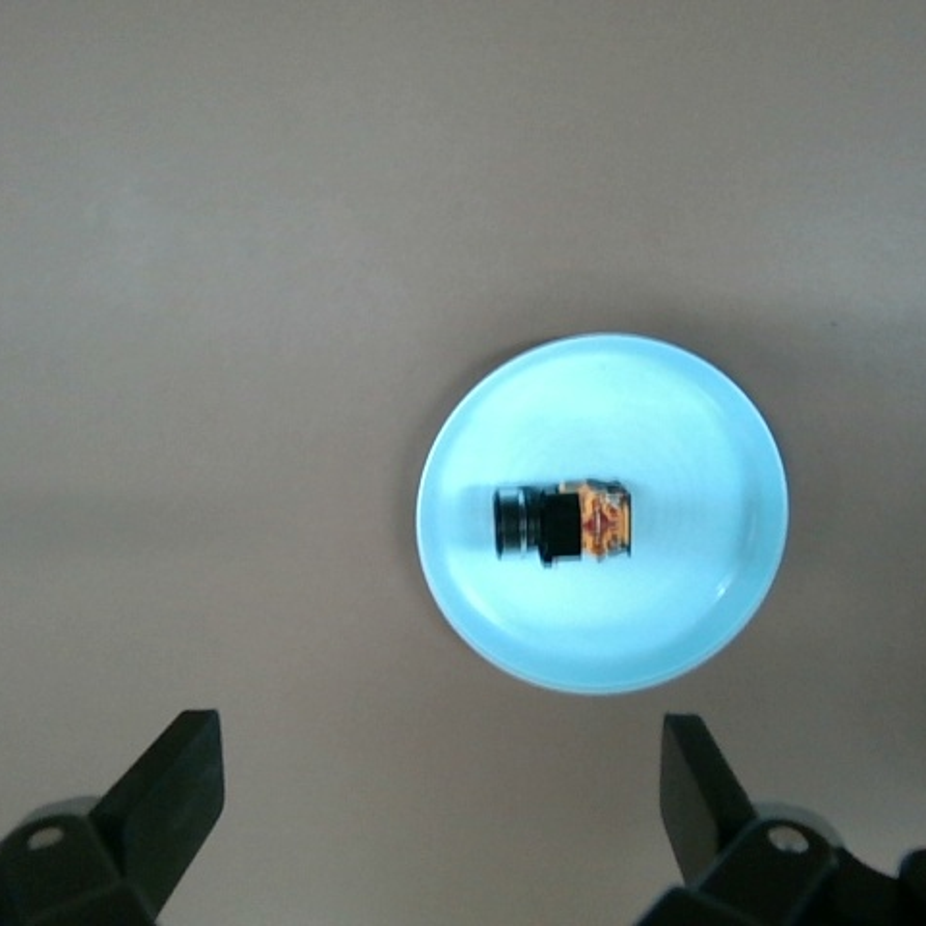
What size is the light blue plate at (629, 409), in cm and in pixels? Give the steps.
Real size ≈ 18.4 cm
Edge pixels: (417, 514), (786, 514)
Size in the image = 786 − 417 = 369 px
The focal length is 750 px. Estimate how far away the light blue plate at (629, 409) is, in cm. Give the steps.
Depth = focal length × real size ÷ size in the image = 750 × 18.4 ÷ 369 = 37.4 cm
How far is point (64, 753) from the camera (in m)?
0.418
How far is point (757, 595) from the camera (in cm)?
38.3
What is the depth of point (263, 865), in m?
0.435
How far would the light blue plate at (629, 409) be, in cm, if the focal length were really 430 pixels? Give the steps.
Depth = focal length × real size ÷ size in the image = 430 × 18.4 ÷ 369 = 21.4 cm
